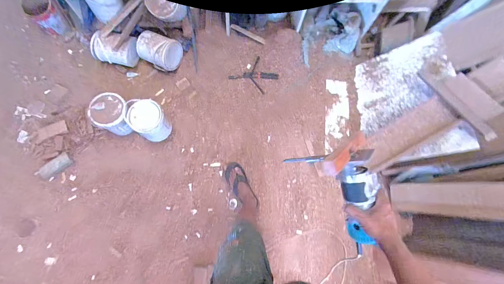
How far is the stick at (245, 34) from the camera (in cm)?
156.8
